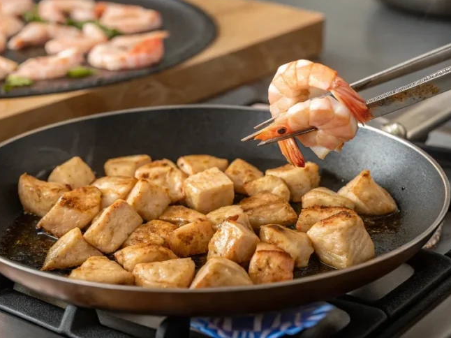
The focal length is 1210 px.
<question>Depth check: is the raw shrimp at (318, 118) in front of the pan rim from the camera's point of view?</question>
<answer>No</answer>
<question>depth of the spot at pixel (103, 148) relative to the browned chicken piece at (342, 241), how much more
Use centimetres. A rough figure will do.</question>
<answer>15 cm</answer>
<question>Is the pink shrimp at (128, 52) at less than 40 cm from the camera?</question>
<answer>No</answer>
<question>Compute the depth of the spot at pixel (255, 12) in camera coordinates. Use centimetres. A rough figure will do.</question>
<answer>110 cm</answer>
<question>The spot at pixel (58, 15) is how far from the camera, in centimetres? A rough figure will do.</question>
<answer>110 cm</answer>
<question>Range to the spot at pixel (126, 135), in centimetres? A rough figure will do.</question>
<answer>81 cm</answer>
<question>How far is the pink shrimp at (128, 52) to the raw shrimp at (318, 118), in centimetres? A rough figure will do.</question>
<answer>31 cm</answer>
